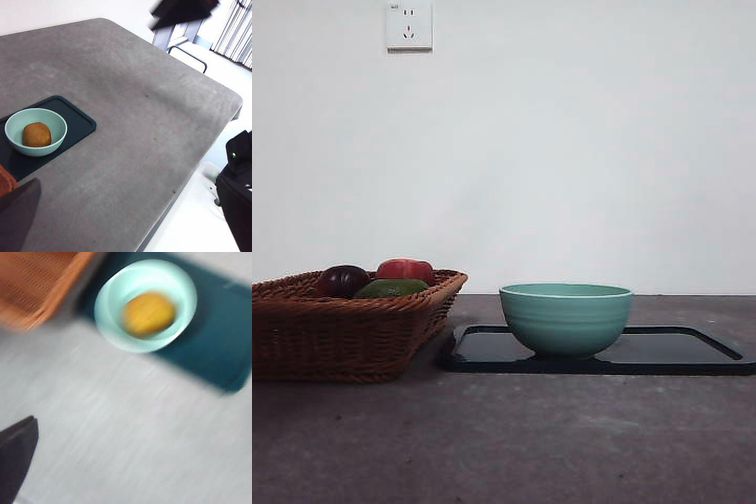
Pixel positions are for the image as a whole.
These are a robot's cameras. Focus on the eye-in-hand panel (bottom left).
<question>What is the projected distance from the fingertips to the bowl @ x=109, y=298 along the approach direction in cm?</question>
<answer>32.4</answer>
<question>hand lined up w/ the bowl @ x=109, y=298 to within 3 cm? Answer yes or no.</question>
<answer>No.</answer>
